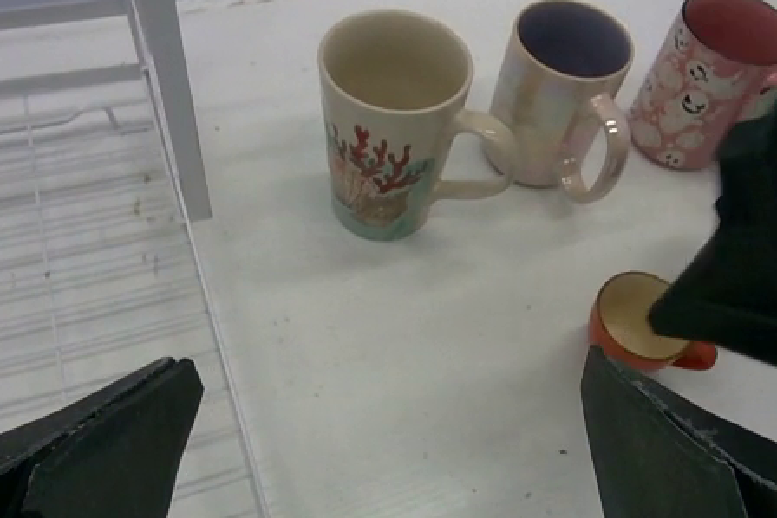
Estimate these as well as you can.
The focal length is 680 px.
[request] When swapping the cream mug at (x=396, y=68) and the orange mug at (x=620, y=328), which object travels toward the left of the frame: the orange mug at (x=620, y=328) or the cream mug at (x=396, y=68)?
[reply] the orange mug
[request] To help someone find the orange mug at (x=620, y=328), should I tell them to look right of the cream mug at (x=396, y=68) in the image?
[reply] yes
[request] Between the rack at (x=30, y=189) and the image centre, which has the larger pixel x-coordinate, the centre or the object?
[reply] the centre
